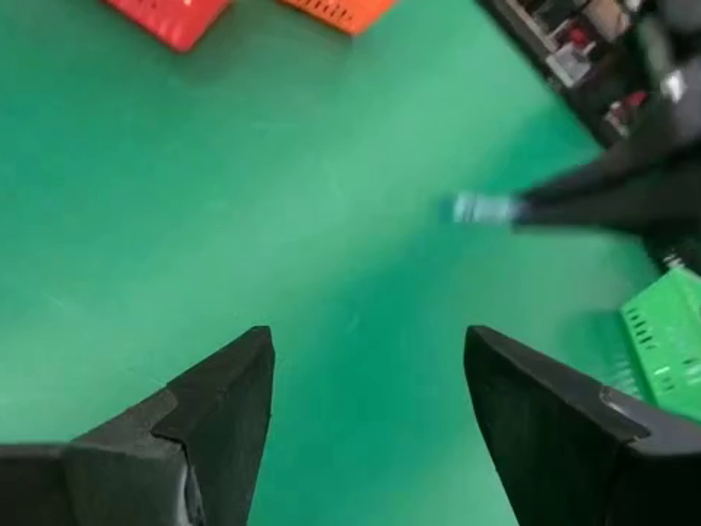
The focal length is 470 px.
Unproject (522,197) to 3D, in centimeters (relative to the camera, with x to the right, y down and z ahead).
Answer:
(8.6, -3.3, 24.4)

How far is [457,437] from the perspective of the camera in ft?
0.757

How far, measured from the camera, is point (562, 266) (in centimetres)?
40.6

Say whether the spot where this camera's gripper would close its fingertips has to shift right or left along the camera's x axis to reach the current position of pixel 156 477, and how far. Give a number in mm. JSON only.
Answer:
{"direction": "left", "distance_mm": 25}

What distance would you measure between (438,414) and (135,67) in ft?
0.724

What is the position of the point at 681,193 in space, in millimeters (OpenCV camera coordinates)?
(149, -31, 221)

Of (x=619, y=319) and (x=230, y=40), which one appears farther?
(x=619, y=319)

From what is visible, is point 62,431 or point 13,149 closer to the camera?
point 62,431

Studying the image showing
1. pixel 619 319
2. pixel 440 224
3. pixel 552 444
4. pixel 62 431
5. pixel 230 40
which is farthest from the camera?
pixel 619 319

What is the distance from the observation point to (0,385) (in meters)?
0.128

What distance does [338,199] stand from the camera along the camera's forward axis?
10.41 inches

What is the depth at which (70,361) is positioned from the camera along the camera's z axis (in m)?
0.142

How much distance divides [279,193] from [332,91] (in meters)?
0.114

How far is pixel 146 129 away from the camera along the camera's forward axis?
0.206m

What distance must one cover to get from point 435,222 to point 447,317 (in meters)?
0.072

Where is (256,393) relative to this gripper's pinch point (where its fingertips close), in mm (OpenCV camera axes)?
(-22, 5, -22)

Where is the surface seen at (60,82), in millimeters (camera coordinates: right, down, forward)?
(-121, -75, 189)

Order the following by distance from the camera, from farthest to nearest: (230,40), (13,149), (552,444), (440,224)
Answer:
(440,224)
(230,40)
(13,149)
(552,444)

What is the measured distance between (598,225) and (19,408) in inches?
9.76

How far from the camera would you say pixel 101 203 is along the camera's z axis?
0.574 feet

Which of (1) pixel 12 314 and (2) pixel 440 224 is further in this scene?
(2) pixel 440 224

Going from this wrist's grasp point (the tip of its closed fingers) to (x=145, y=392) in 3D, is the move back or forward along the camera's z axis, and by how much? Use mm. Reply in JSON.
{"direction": "forward", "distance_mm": 42}

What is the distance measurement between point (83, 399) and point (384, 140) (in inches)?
9.82

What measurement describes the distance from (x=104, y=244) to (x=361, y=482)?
0.439 feet

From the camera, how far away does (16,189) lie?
6.20 inches

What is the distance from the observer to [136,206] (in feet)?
0.603

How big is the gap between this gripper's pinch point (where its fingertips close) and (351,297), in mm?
123
